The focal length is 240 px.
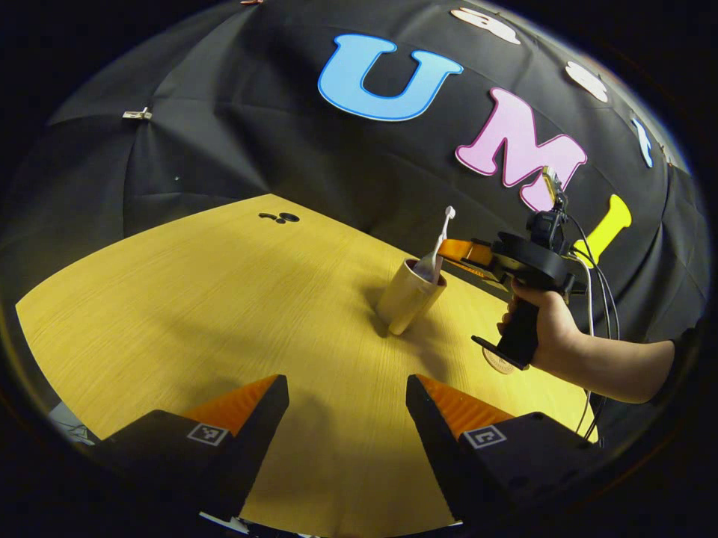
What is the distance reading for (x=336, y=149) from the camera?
53.5cm

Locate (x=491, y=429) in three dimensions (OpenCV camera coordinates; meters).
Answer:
(0.055, 0.074, 0.065)

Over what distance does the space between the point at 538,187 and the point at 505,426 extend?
667mm

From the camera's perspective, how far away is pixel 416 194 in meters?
0.576

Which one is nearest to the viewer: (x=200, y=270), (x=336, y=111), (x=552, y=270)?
(x=552, y=270)

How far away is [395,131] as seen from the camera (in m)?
0.480

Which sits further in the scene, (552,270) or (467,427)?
(552,270)

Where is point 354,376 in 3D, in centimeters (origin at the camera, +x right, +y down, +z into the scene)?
(-0.4, 12.9, 23.2)

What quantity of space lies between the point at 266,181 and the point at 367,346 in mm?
594

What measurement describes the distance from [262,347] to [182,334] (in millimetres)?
85

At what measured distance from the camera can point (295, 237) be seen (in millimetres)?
469

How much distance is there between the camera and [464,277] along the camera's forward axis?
2.305ft

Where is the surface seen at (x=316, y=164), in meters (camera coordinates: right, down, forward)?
(-0.109, -0.315, 0.571)

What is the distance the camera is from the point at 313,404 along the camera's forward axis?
0.596ft

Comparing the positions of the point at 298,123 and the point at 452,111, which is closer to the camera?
the point at 452,111

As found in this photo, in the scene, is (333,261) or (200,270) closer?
(200,270)

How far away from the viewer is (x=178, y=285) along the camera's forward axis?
0.227 meters

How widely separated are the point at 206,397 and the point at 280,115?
678 millimetres

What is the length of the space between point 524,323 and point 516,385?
0.245 meters

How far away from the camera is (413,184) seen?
561 millimetres

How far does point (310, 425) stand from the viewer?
161 mm

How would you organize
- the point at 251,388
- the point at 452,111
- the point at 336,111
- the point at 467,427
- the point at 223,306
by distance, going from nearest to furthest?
1. the point at 467,427
2. the point at 251,388
3. the point at 223,306
4. the point at 452,111
5. the point at 336,111

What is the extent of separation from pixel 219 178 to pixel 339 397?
26.76 inches
